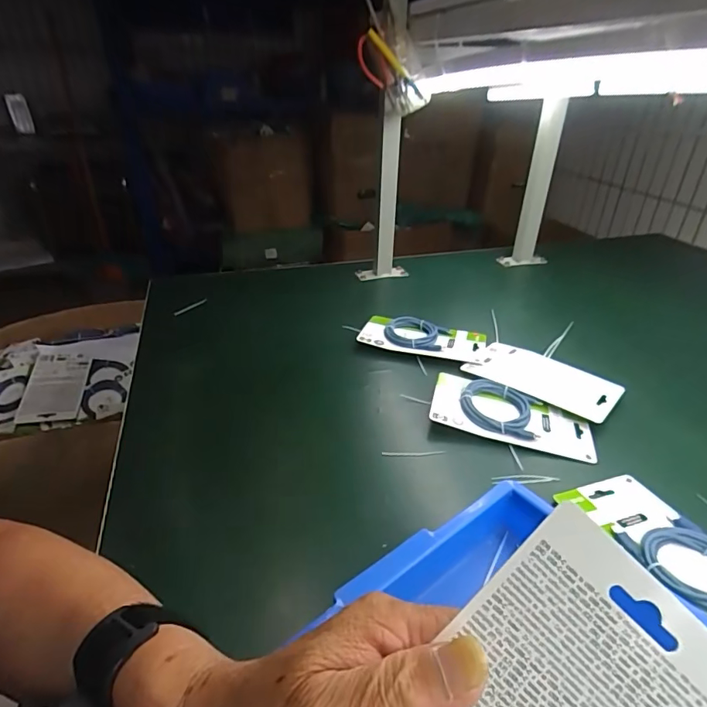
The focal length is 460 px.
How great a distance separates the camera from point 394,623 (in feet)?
0.596

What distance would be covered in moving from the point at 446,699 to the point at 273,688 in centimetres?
6.2

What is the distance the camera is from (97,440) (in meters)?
0.766

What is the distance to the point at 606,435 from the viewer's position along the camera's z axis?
0.522 meters

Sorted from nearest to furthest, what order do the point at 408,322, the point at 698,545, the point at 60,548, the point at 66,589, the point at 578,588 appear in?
the point at 578,588, the point at 66,589, the point at 60,548, the point at 698,545, the point at 408,322

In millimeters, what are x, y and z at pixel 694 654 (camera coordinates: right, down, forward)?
(125, 110, 170)

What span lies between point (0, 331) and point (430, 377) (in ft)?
3.289

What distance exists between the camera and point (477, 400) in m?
0.557

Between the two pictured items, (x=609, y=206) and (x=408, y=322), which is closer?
(x=408, y=322)

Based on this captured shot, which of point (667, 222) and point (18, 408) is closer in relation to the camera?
point (18, 408)

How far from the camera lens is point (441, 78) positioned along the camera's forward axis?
712 millimetres

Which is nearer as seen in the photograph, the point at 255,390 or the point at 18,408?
the point at 255,390

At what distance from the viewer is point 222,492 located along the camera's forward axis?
509 millimetres

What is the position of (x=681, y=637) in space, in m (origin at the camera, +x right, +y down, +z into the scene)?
(0.121, 0.105, 0.171)

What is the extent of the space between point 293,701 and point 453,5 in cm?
75.3

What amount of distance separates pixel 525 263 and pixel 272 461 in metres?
0.741

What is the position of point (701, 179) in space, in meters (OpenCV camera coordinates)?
(1.268, -0.633, 1.692)

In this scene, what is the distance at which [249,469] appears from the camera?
0.512 metres

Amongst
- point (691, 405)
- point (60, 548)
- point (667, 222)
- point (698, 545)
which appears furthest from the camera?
point (667, 222)

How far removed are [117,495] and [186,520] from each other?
83mm

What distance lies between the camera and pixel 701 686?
0.170m

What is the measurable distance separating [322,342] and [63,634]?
497mm

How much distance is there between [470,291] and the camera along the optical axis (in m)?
0.906
